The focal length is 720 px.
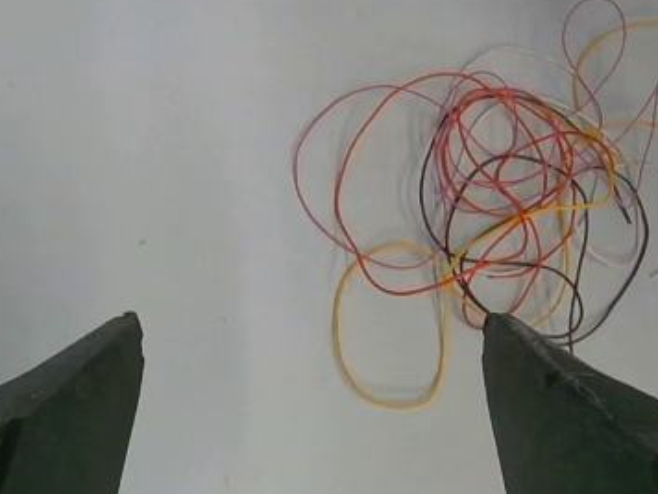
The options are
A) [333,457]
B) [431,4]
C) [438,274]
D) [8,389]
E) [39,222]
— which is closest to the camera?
[8,389]

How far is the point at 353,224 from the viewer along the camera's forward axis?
15.64 inches

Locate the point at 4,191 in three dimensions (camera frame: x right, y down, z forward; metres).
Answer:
(-0.157, -0.027, 0.345)

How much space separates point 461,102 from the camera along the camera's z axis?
430 mm

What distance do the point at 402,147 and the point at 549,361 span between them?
311mm

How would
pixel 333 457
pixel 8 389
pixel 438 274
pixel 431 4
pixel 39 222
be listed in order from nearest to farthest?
pixel 8 389
pixel 39 222
pixel 333 457
pixel 438 274
pixel 431 4

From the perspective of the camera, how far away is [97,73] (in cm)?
36.9

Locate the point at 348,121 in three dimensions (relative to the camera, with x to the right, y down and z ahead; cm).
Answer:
(1.1, -7.1, 40.7)

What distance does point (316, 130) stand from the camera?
15.77 inches

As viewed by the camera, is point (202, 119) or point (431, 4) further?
point (431, 4)

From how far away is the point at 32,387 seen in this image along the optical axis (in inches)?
4.04

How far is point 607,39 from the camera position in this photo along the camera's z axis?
47.3cm

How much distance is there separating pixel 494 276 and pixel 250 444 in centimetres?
16.7

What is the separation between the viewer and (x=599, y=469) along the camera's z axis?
8.9 cm

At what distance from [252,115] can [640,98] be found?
0.853 ft

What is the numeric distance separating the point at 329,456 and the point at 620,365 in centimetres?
18.7

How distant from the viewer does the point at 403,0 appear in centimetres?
43.2

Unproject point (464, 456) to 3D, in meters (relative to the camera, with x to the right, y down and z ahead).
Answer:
(0.074, 0.113, 0.393)

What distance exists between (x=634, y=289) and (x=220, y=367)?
258mm

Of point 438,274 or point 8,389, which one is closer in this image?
point 8,389

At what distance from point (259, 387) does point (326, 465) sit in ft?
0.173

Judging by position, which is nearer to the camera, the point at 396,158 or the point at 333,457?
the point at 333,457

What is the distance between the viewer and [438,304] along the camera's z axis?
0.404 m
